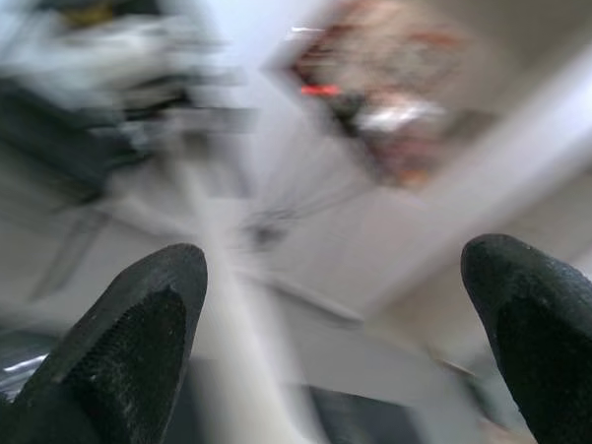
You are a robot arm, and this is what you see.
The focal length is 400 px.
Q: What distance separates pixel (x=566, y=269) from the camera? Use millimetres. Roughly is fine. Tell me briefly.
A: 74 millimeters.
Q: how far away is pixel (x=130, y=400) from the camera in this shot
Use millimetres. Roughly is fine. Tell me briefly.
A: Roughly 65 millimeters from the viewpoint.
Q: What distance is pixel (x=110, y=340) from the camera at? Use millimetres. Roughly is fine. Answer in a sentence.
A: Pixel (x=110, y=340) sits about 63 millimeters away.
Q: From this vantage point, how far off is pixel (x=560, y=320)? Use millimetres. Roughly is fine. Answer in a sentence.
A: I'd say 64 millimeters.
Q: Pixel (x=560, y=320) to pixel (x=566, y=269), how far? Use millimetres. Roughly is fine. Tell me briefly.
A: Estimated: 14 millimeters.
